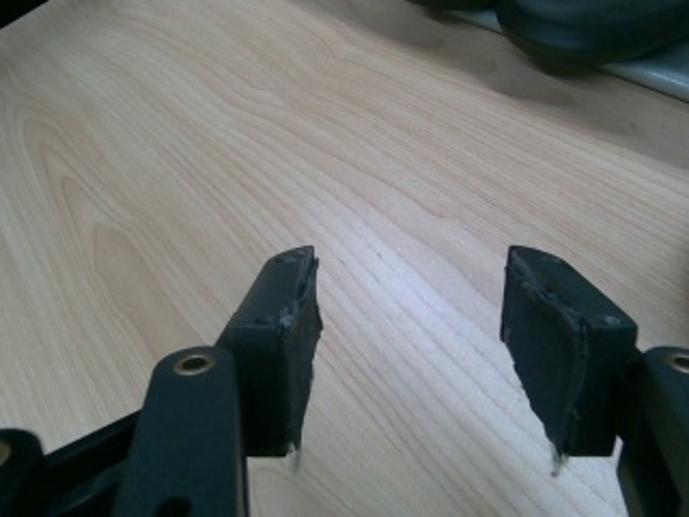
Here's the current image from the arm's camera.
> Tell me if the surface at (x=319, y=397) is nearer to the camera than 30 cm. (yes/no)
Yes
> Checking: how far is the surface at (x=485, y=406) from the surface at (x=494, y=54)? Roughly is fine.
Close to 20 cm.
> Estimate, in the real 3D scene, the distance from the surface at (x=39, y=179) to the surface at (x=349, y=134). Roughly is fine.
About 21 cm.
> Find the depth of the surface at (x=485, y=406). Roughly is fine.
Approximately 17 cm.
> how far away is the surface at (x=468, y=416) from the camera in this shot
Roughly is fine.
17 cm.
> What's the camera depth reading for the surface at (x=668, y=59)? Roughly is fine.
The camera is 22 cm from the surface at (x=668, y=59).
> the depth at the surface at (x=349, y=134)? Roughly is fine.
26 cm or so.
